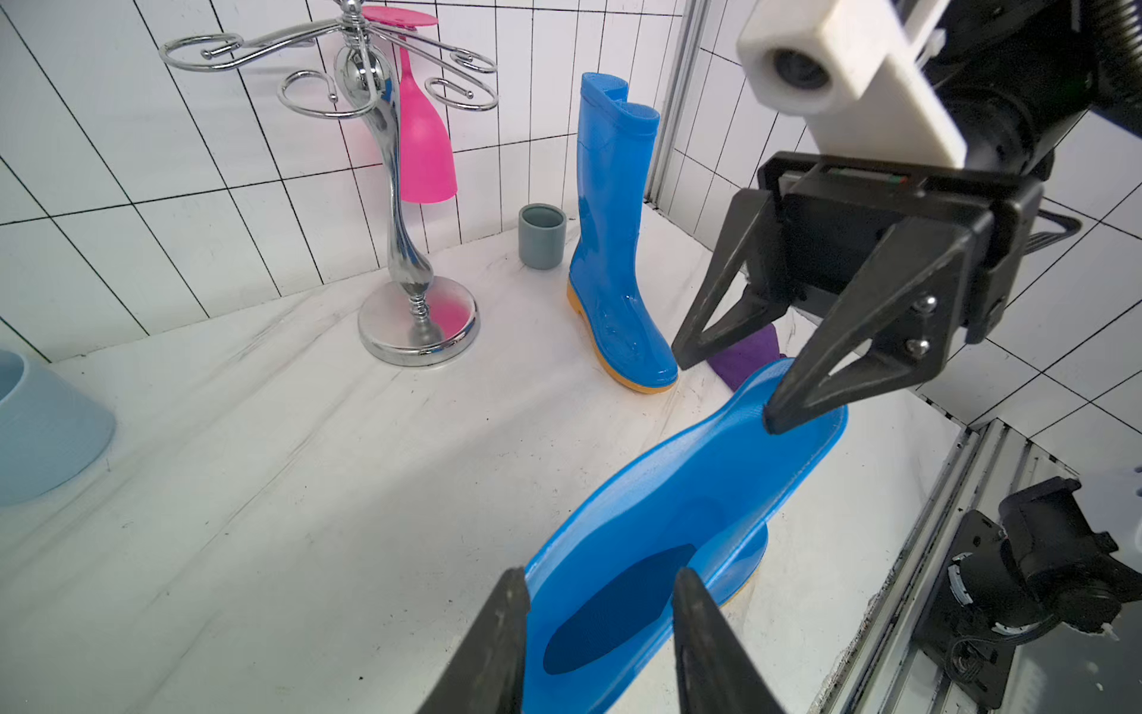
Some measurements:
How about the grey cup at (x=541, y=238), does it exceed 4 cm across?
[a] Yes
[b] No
[a] Yes
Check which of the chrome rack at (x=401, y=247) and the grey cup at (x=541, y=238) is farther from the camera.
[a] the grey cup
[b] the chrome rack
[a] the grey cup
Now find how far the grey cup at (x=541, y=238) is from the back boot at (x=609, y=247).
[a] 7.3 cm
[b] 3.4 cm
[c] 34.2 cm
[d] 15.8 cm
[d] 15.8 cm
